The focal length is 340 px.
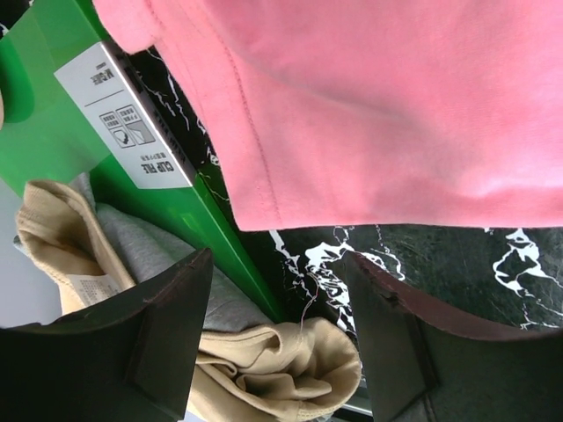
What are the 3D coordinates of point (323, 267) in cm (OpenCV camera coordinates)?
(2.3, 3.0, 19.3)

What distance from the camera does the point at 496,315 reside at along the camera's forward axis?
0.161m

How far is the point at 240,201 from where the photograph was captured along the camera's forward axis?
156mm

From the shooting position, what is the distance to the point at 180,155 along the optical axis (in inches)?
6.59

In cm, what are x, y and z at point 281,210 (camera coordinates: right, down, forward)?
(0.0, -0.2, 15.2)

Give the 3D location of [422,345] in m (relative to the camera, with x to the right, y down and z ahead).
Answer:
(0.029, 0.027, 0.070)

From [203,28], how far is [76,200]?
0.139m

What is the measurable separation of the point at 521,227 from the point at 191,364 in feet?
0.404

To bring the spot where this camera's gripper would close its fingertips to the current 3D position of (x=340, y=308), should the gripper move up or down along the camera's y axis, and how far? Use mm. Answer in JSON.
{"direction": "down", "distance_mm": 39}

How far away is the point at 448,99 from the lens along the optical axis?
0.101 meters

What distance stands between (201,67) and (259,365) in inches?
6.87

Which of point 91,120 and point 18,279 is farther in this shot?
point 18,279

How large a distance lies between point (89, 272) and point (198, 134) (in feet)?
0.356

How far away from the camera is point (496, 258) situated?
0.140 metres

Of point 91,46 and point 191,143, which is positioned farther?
point 191,143

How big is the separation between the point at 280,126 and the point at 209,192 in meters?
0.075

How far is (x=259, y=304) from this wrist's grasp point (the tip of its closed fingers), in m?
0.080

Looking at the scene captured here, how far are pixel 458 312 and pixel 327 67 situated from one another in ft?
0.265

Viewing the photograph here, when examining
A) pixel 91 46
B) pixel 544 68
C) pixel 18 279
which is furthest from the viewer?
pixel 18 279

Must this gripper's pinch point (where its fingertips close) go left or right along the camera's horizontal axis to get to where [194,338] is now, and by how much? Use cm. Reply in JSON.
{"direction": "left", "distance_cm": 3.0}

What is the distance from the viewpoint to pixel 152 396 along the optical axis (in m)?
0.084

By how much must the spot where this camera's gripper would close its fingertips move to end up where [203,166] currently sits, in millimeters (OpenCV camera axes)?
(-40, -44, 30)

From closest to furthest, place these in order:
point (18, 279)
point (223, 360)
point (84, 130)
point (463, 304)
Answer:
point (463, 304) → point (84, 130) → point (223, 360) → point (18, 279)

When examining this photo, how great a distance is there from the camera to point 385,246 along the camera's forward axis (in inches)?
6.39

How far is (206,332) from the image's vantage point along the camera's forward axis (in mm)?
178

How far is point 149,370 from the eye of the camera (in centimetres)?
8.1

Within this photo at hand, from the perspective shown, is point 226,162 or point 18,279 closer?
point 226,162
